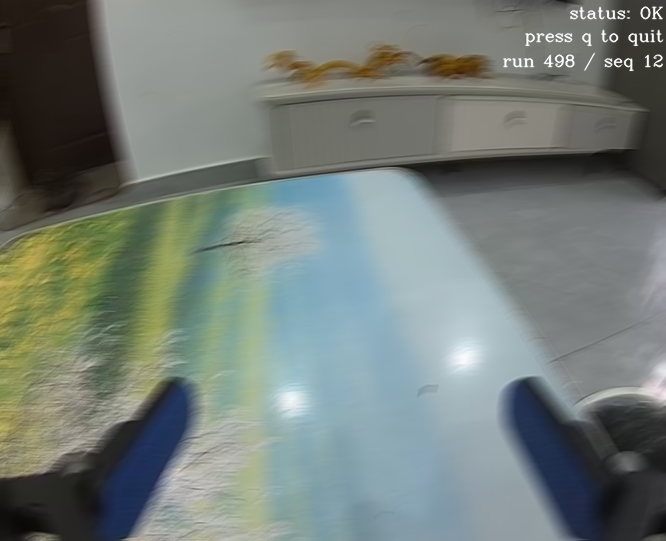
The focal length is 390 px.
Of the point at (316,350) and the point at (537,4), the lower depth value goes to the point at (316,350).
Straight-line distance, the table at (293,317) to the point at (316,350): 3.9 cm.
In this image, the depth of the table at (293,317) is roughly 29.7 cm.
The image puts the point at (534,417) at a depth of 8.5 cm.
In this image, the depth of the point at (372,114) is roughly 124.5 cm.
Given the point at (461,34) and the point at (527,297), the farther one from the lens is the point at (461,34).
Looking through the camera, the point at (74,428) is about 21.5 cm away.
